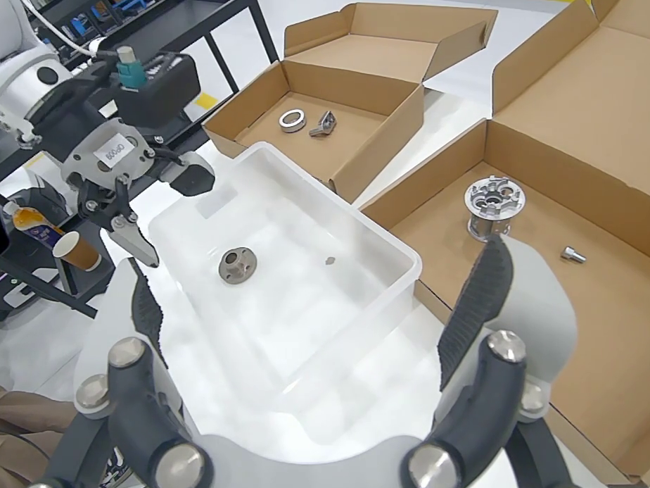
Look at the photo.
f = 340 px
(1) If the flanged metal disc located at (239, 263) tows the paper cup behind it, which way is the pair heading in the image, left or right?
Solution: right
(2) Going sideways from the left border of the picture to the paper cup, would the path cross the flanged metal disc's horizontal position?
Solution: no
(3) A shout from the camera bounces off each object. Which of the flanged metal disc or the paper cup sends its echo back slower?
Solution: the paper cup
